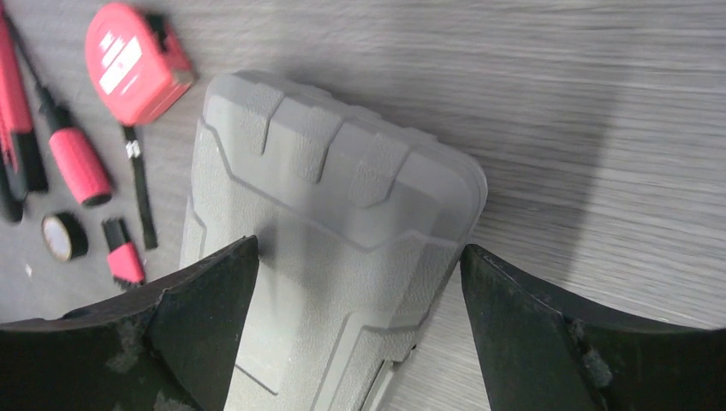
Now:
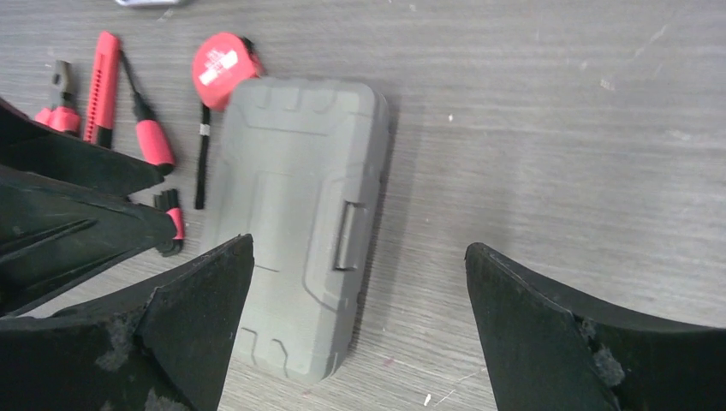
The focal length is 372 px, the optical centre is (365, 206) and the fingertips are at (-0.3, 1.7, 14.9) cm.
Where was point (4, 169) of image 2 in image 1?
out of view
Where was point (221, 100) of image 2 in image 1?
[140, 112]
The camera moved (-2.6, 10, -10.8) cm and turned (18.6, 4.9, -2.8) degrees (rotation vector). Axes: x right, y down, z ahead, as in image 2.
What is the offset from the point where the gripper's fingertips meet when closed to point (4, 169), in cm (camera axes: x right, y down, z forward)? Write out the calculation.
Same point in image 1: out of view, so can't triangulate
Depth by eye ~ 14.8 cm
Right of the camera = (x - centre x) * depth / focal length = (4 - 365) * 14.8 / 372 = -14.4 cm
Down from the camera = (y - centre y) * depth / focal length = (169 - 206) * 14.8 / 372 = -1.5 cm
From the fingertips = (right, down, depth) - fingertips = (-14.4, -1.5, 14.8) - (-0.3, 1.7, 14.9) = (-14.1, -3.2, -0.1) cm
Would closing now pinch that exact spot? no
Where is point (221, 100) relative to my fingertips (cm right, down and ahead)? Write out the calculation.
Same point in image 1: (140, 112)
Lens distortion: small
Corrected for the turn = (140, 112) rotated by (-18.6, -4.9, 2.8) degrees = (105, 221)
Disparity in y = 221 - 100 = 121 px
Pixels from centre = 221 - 206 = 15 px
Depth = (focal length * move down - pixels from centre * move ahead) / disparity = (372 * 10 - 15 * (-10.8)) / 121 = (3720 - (-162)) / 121 = 3882 / 121 = 32.1 cm
Right of the camera ~ -12.5 cm
Down from the camera ~ -9.3 cm
From the fingertips = (right, down, depth) - fingertips = (-12.5, -9.3, 32.1) - (-0.3, 1.7, 14.9) = (-12.2, -11.0, 17.2) cm
Would closing now pinch that exact spot? no
